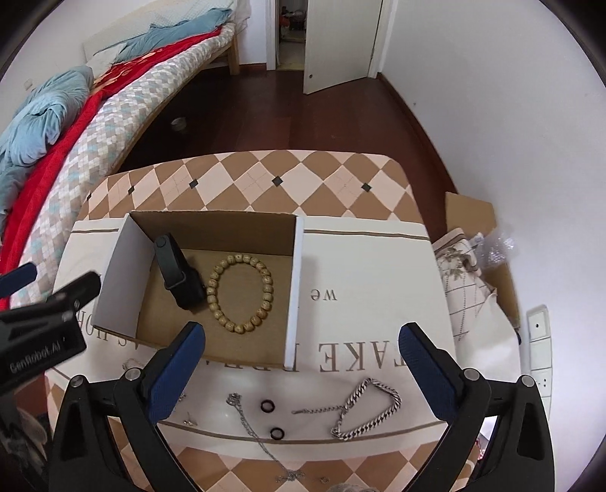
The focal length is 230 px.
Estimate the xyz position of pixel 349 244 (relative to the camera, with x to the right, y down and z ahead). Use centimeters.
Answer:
(5.5, -1.5, 26.4)

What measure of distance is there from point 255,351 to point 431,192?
41.77 inches

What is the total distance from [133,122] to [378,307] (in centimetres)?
74.0

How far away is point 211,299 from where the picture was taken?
0.221 metres

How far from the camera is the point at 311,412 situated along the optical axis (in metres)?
0.185

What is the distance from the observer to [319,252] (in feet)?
0.848

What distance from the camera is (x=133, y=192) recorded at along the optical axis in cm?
29.2

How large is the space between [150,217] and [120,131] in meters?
0.497

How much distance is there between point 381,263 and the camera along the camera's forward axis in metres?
0.256

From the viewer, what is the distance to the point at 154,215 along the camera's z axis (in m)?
0.194

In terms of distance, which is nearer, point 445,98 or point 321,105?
point 445,98

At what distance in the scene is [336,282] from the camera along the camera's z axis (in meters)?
0.244

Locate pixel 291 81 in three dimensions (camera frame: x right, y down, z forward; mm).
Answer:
(-77, -1320, 1388)

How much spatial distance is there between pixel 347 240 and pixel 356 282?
52 mm

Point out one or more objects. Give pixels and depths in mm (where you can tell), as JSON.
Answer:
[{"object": "chunky silver chain bracelet", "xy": [369, 407]}, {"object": "wooden bead bracelet", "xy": [241, 293]}, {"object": "black watch", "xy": [178, 274], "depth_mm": 189}, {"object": "patterned bag", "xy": [466, 273], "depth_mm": 523}, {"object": "open cardboard box", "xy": [216, 223], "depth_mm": 207}]

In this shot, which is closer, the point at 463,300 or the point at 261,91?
the point at 463,300

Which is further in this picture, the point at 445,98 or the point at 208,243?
the point at 445,98

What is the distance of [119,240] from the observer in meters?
0.177
